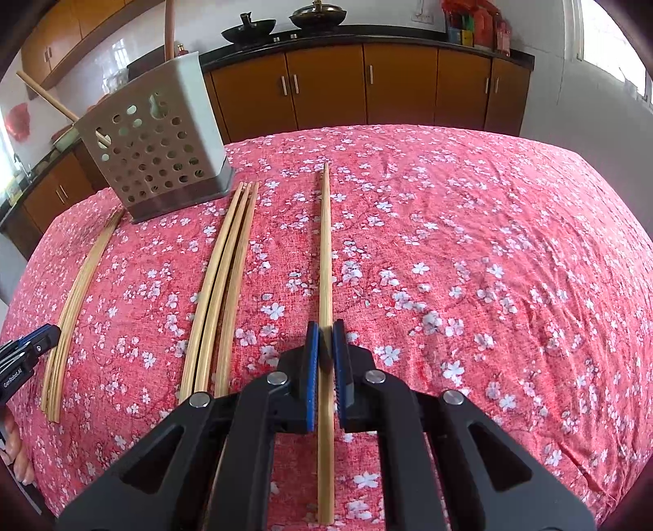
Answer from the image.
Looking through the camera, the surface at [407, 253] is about 6.3 in away.
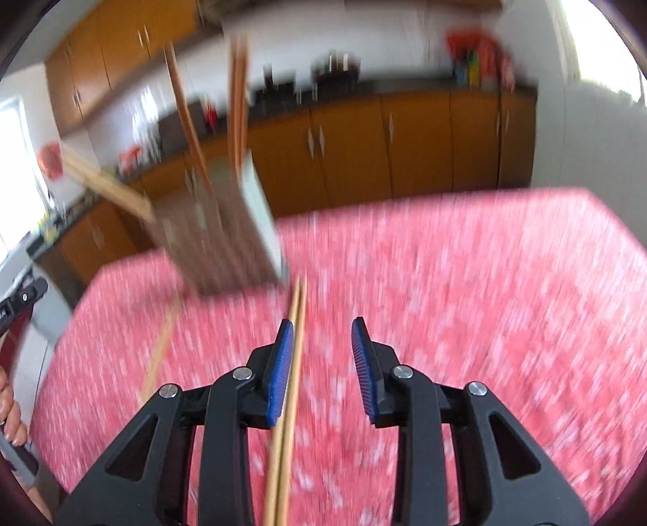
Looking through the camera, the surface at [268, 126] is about 45.5 in away.
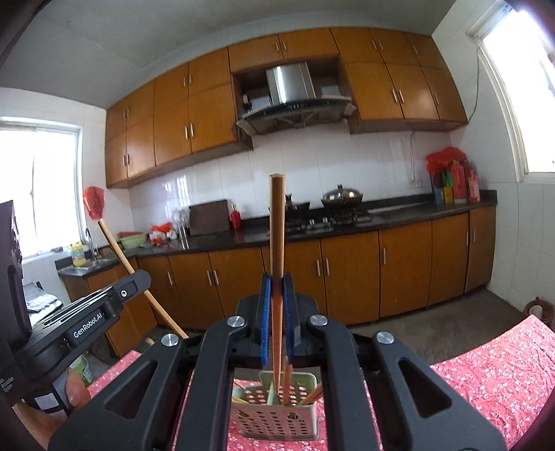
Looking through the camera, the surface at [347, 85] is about 54.6 in away.
